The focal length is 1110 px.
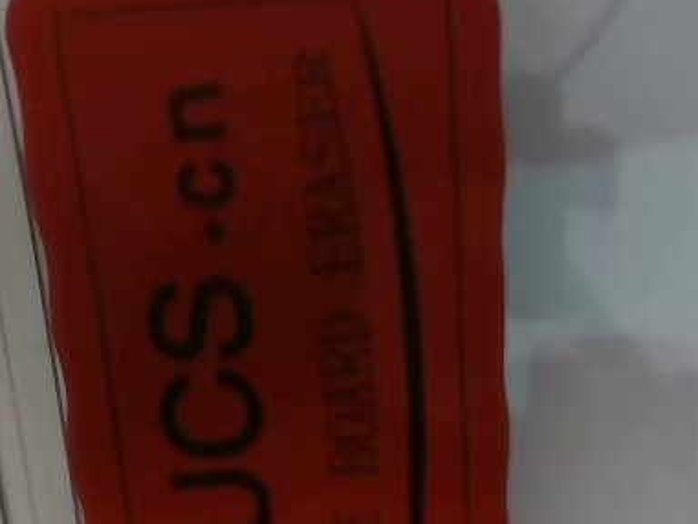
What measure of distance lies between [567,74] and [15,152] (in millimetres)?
75

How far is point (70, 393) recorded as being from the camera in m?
0.140

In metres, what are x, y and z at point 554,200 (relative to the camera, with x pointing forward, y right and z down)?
(0.158, 0.029, -0.009)

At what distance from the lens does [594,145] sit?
156mm

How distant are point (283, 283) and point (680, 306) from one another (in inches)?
2.46

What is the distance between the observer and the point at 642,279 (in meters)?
0.162

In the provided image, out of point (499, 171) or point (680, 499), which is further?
point (680, 499)

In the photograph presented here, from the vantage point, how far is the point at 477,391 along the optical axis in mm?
145

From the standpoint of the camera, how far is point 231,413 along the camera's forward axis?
0.467 ft

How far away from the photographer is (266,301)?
13.8 centimetres

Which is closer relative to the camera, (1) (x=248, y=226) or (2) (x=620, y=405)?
(1) (x=248, y=226)

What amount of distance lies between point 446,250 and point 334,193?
1.6 centimetres

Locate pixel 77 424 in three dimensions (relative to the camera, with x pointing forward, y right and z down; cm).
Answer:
(14.1, -3.4, 2.1)

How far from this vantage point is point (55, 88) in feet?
0.418

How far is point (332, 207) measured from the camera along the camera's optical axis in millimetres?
135

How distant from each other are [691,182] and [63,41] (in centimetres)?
8.8

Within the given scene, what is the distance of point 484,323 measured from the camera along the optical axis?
14.2cm

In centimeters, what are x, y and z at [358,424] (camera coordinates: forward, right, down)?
(14.5, 0.1, 2.1)

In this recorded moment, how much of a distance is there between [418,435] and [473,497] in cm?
1.2
